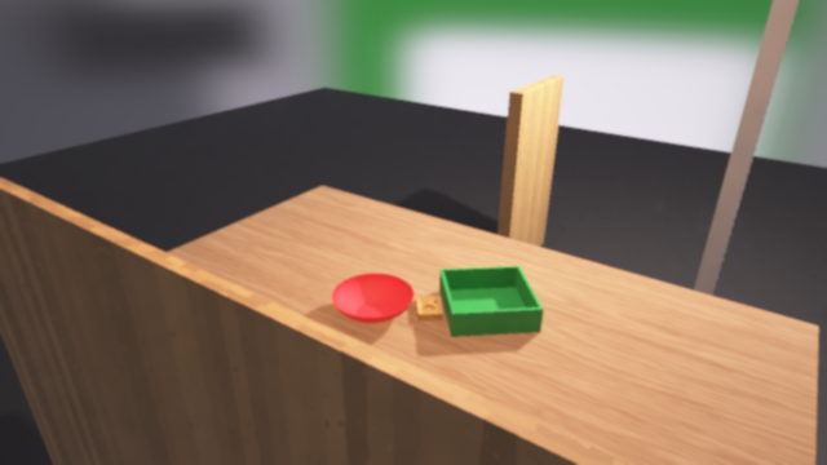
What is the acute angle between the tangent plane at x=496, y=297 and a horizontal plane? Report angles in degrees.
0 degrees
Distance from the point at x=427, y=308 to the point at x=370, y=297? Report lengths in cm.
13 centimeters
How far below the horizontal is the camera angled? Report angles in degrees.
26 degrees
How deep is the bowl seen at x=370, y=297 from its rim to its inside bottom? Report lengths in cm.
5 centimeters
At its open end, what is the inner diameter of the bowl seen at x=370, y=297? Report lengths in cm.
16 centimeters
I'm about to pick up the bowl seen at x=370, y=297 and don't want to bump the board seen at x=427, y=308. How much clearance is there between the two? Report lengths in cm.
2 centimeters
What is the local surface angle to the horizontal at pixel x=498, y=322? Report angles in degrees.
90 degrees
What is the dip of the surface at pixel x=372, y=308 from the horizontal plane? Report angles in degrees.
2 degrees
